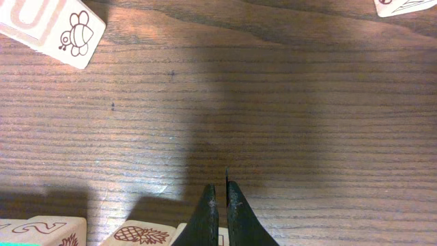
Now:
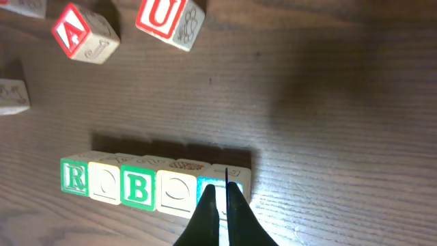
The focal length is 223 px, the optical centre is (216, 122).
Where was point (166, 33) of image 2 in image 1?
[38, 38]
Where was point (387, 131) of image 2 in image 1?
[320, 160]
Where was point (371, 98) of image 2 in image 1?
[300, 123]
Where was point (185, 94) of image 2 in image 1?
[77, 125]
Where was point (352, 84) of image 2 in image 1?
[280, 108]
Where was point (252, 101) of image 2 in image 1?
[167, 131]
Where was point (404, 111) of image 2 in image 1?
[333, 136]
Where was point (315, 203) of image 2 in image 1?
out of view
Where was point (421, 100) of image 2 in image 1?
[347, 124]
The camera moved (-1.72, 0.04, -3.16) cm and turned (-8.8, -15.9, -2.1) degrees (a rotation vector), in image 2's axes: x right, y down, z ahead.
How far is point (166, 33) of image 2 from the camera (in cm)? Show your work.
Match in image 1: (38, 38)
Lens distortion: small
Corrected for the turn = (38, 38) rotated by (8.8, 15.9, 2.1) degrees = (118, 8)
Parallax in x = 118 - 166 = -48 px
Pixels from centre = 118 - 216 = -98 px
Depth = (focal length · move right - pixels from centre · move ahead) / parallax = (223 · (-1.72) - (-98) · (-3.16)) / (-48) = (-383.56 - 309.68) / (-48) = -693.24 / (-48) = 14.4 cm
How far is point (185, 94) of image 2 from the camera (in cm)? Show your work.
Match in image 1: (77, 125)
Lens distortion: small
Corrected for the turn = (77, 125) rotated by (8.8, 15.9, 2.1) degrees = (152, 89)
Parallax in x = 152 - 185 = -33 px
Pixels from centre = 152 - 216 = -64 px
Depth = (focal length · move right - pixels from centre · move ahead) / parallax = (223 · (-1.72) - (-64) · (-3.16)) / (-33) = (-383.56 - 202.24) / (-33) = -585.8 / (-33) = 17.8 cm
